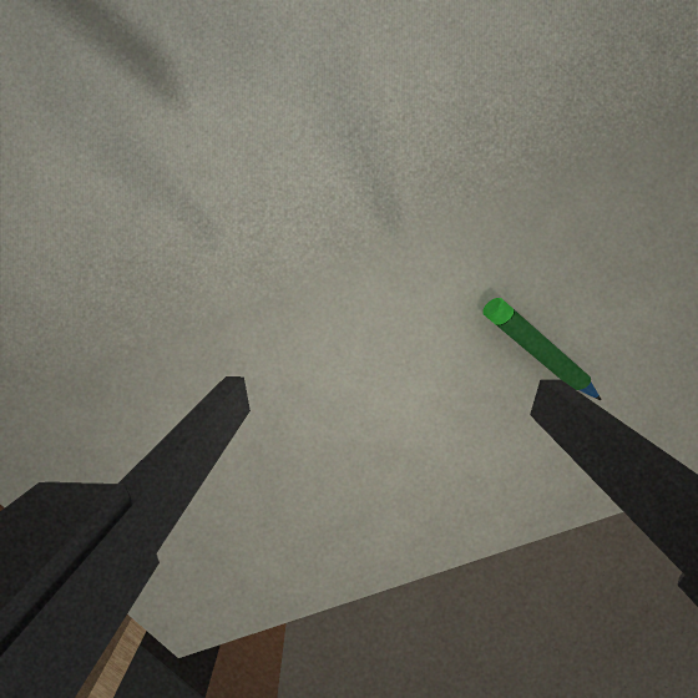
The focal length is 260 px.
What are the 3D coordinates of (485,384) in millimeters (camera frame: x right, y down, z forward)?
(120, 31, 232)

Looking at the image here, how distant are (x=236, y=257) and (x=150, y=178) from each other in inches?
2.61

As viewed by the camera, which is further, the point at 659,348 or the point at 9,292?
the point at 659,348

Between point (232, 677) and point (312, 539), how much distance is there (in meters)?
2.168

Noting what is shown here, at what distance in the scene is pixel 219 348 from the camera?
0.676ft

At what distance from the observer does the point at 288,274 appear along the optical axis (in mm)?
192

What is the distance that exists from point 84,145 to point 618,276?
1.253ft

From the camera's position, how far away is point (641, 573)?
44.0 cm

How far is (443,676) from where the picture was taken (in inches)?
16.57

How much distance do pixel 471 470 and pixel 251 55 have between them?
1.174ft

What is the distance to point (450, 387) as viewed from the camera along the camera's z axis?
0.231 m

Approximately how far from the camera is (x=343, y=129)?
16.6 cm

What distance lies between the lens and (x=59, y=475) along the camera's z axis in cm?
23.4

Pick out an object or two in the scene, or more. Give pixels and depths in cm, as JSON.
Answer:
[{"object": "marker", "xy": [539, 345], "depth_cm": 20.5}]

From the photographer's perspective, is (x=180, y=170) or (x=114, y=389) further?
(x=114, y=389)

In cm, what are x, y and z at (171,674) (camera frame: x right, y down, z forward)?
(-73.3, 134.6, 109.1)

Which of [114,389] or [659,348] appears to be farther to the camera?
[659,348]

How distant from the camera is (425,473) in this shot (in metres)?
0.260
